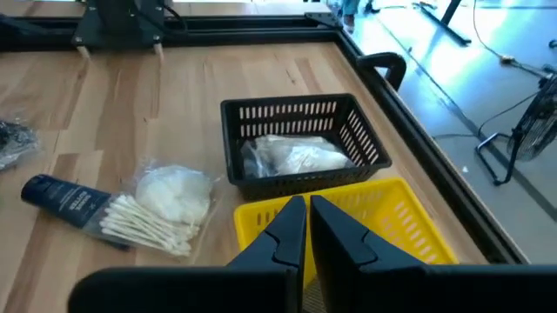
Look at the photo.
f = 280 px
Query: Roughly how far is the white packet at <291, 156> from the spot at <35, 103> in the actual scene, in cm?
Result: 33.7cm
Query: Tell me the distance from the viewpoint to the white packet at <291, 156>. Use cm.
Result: 26.9cm
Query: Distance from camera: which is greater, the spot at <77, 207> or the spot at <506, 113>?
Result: the spot at <506, 113>
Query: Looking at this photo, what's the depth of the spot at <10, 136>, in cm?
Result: 30.2cm
